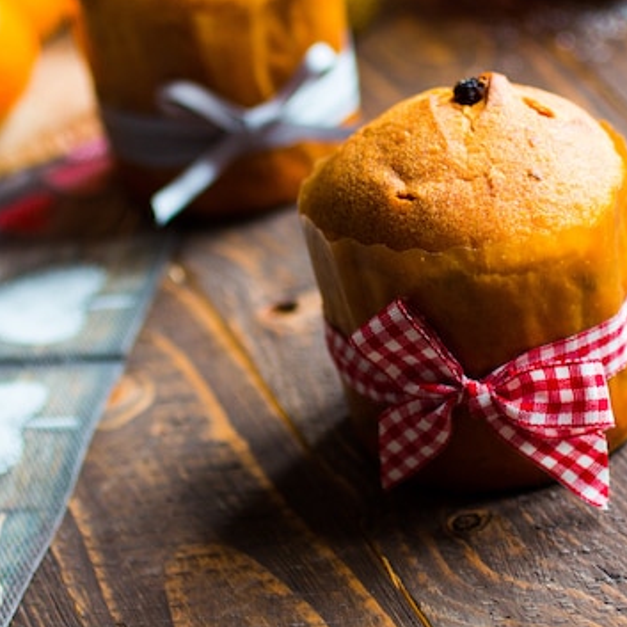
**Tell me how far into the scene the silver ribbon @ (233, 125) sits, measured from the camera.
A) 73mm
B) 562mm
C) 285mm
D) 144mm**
B) 562mm

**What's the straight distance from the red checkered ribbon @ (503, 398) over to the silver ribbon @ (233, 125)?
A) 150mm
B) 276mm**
A) 150mm

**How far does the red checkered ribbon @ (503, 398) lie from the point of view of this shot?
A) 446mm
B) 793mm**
A) 446mm

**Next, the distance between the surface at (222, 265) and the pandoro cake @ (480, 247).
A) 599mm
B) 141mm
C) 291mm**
B) 141mm

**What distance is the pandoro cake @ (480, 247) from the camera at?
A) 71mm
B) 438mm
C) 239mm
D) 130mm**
B) 438mm

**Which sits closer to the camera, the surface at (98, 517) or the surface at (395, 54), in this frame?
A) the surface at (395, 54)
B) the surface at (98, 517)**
B) the surface at (98, 517)

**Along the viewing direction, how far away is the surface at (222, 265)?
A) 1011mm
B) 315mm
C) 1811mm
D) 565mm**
D) 565mm

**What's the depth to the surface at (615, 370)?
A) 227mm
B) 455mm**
B) 455mm

